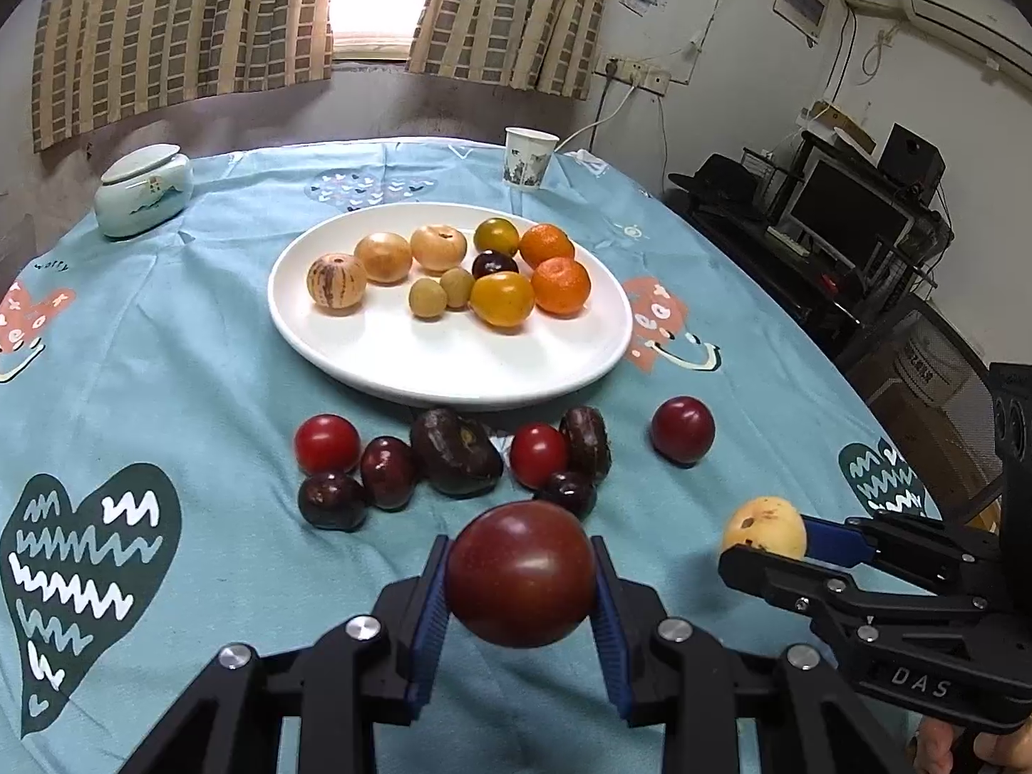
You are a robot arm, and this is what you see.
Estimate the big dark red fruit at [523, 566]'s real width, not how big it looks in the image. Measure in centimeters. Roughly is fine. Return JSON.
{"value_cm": 4}

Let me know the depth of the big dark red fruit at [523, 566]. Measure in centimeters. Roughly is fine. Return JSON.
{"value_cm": 9}

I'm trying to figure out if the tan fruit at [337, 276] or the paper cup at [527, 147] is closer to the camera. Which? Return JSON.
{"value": "tan fruit"}

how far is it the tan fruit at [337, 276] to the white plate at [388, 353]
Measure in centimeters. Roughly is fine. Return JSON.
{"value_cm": 6}

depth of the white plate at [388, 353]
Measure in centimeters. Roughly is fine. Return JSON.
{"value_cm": 26}

